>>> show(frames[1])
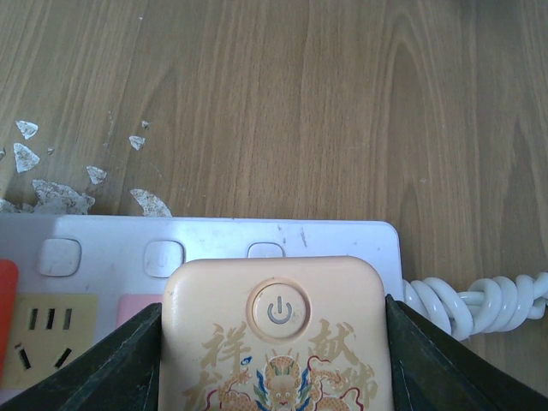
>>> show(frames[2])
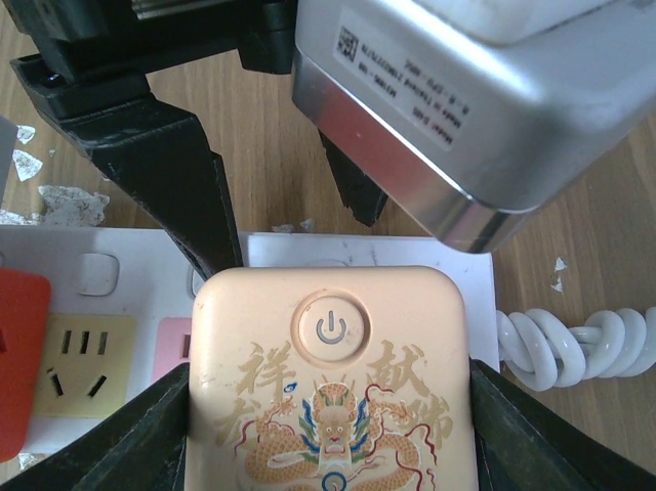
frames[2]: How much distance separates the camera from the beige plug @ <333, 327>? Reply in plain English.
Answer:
Close to 7.8cm.
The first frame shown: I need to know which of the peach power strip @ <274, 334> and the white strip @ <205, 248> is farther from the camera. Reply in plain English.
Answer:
The white strip is further away.
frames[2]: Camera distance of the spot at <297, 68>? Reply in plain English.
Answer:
Roughly 7.6cm from the viewpoint.
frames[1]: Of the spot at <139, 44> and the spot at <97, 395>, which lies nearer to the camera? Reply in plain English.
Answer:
It looks like the spot at <97, 395> is nearer.
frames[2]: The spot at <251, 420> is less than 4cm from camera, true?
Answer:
no
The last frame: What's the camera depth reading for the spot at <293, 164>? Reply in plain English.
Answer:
Roughly 18.7cm from the viewpoint.
